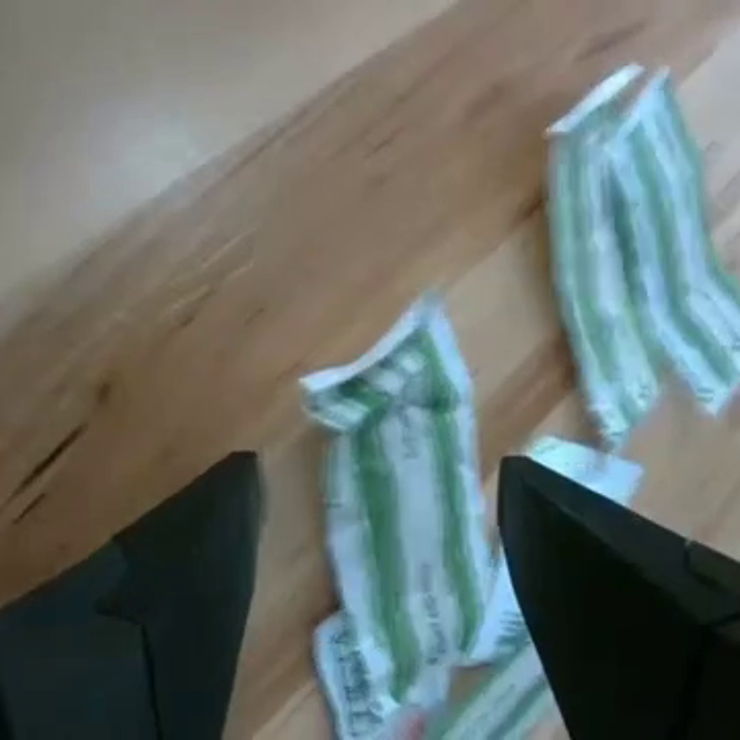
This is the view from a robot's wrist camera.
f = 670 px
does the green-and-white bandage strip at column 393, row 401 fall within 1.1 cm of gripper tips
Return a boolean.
False
